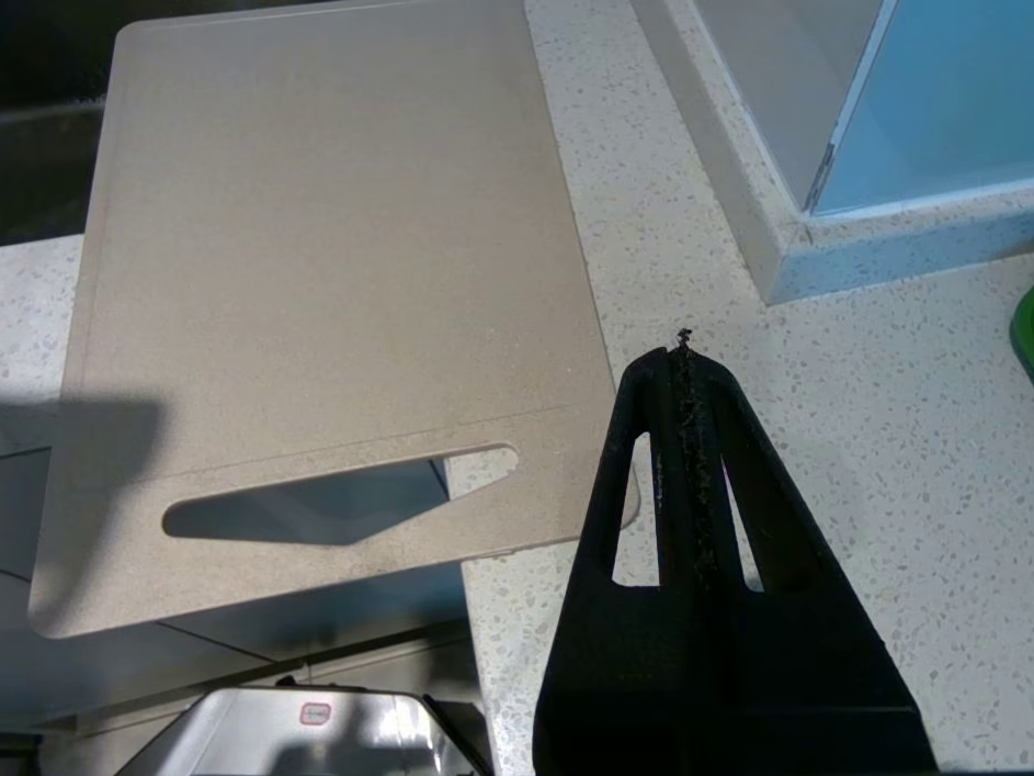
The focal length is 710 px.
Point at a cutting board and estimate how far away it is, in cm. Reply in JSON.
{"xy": [332, 274], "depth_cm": 33.9}
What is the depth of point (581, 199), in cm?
37.5
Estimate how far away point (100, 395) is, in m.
0.312
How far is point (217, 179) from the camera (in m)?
0.365
